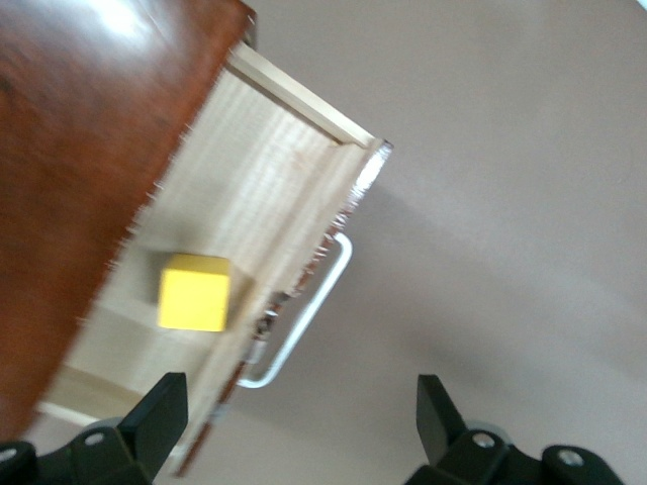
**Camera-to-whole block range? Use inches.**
12.8 in.

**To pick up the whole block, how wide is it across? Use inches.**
2.2 in.

